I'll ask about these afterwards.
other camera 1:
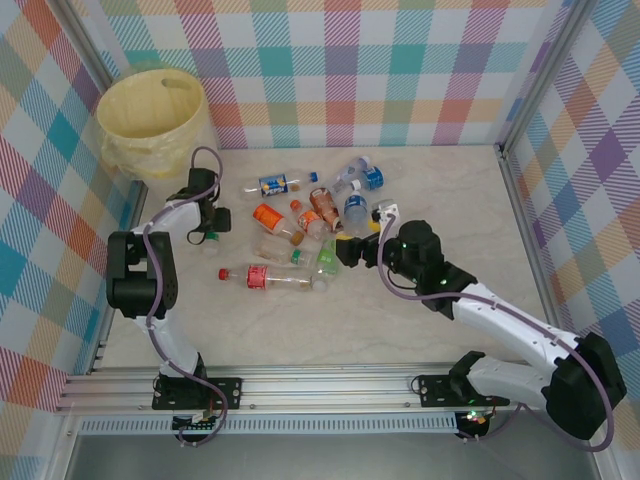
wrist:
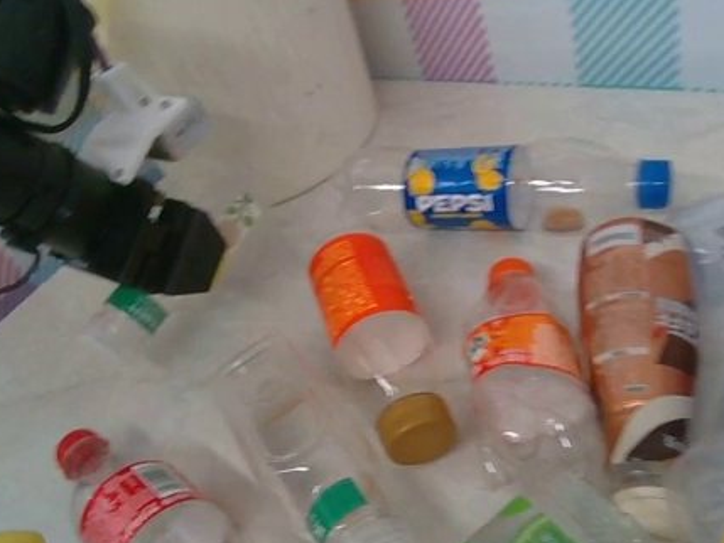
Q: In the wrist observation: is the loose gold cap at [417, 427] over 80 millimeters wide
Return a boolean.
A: False
